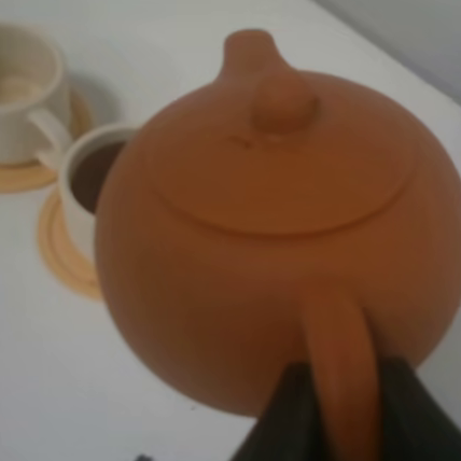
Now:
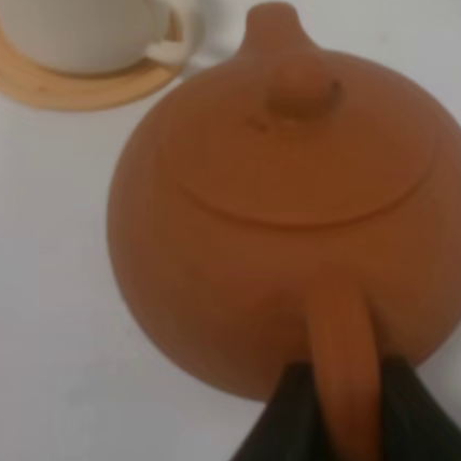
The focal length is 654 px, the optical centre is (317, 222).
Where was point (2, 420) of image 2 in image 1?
out of view
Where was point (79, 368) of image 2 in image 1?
out of view
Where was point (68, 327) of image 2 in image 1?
out of view
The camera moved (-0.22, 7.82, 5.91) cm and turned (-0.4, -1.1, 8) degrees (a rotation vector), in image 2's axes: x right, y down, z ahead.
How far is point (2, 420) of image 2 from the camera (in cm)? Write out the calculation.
In image 1: out of view, so can't triangulate
Depth by eye ≈ 16.0 cm
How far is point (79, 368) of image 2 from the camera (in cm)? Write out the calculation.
In image 1: out of view, so can't triangulate
Depth by eye ≈ 17.0 cm
